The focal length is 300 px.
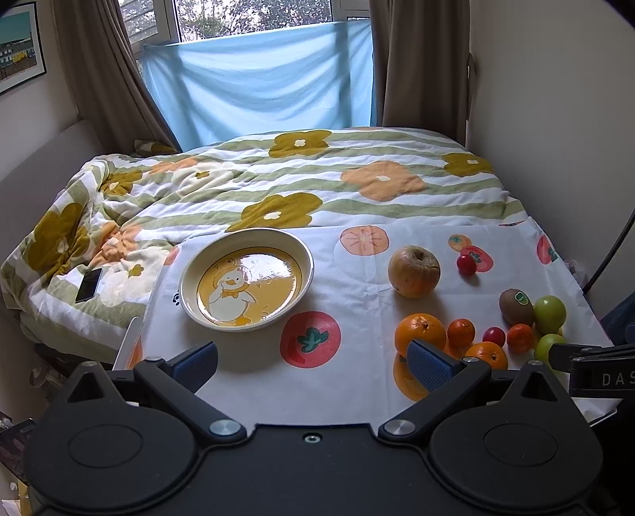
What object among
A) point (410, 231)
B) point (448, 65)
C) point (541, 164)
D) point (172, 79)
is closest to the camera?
point (410, 231)

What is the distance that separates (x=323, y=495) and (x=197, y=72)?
1824 millimetres

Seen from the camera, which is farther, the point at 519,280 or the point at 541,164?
the point at 541,164

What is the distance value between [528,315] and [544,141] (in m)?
0.913

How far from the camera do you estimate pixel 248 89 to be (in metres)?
1.392

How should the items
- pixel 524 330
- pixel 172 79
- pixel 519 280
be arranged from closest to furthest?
pixel 524 330
pixel 519 280
pixel 172 79

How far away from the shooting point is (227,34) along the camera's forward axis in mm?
1158

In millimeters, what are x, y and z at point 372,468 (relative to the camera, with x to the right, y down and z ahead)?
(12, 39, 49)

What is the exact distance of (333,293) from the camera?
416mm

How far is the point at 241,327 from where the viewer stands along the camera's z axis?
346mm

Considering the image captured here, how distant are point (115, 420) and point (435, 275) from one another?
373 mm

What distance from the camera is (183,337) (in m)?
0.380

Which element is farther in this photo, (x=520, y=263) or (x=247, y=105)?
(x=247, y=105)

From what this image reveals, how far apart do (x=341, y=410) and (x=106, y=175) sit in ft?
4.422

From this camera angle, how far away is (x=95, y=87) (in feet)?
3.547

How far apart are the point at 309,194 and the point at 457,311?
26.11 inches

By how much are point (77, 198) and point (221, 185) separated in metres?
0.570

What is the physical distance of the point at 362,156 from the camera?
3.614ft

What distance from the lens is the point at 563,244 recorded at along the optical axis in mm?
772

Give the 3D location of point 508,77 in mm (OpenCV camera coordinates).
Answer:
(836, -843, 834)

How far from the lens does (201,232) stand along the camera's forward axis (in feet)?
2.846

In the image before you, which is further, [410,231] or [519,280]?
[410,231]

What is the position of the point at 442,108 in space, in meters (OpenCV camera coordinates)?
(0.705, -0.905, 1.312)
